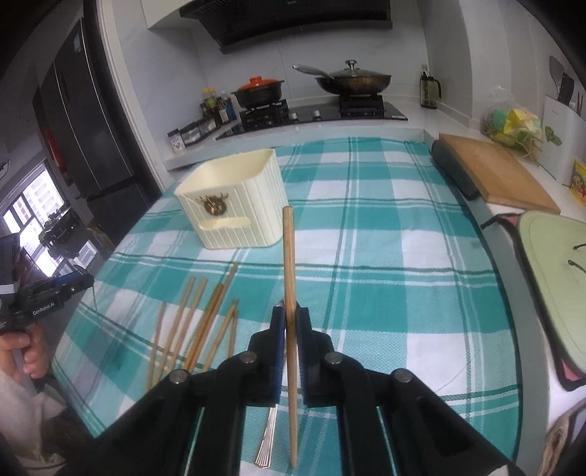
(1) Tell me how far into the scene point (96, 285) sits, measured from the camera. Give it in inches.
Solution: Around 16.1 inches.
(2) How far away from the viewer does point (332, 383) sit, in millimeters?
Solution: Somewhere near 67 millimeters.
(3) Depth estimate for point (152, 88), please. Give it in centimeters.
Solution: Approximately 65.2 centimeters.
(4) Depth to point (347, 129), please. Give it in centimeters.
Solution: 60.1 centimeters.
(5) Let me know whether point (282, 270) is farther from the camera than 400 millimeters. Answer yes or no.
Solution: No
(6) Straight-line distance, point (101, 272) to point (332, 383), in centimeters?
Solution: approx 62.9 centimeters
